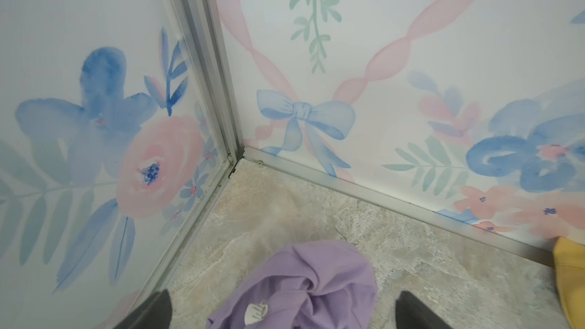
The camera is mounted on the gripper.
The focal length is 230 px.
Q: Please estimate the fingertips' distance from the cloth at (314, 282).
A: 4.5 inches
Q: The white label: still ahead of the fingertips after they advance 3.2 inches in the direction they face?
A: nope
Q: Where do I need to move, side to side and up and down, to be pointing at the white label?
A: 0.8 inches to the left, 3.6 inches down
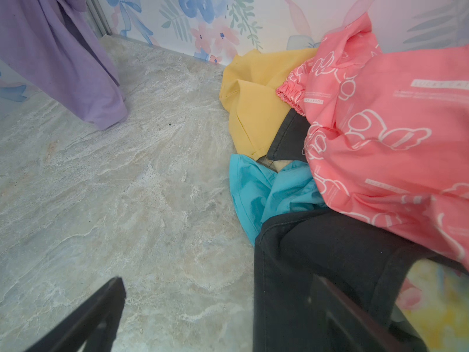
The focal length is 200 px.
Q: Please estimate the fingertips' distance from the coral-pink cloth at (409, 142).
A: 8.1 inches
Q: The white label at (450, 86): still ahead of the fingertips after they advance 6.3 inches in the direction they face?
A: nope
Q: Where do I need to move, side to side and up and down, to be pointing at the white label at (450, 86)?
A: 6.9 inches to the right, 3.0 inches up
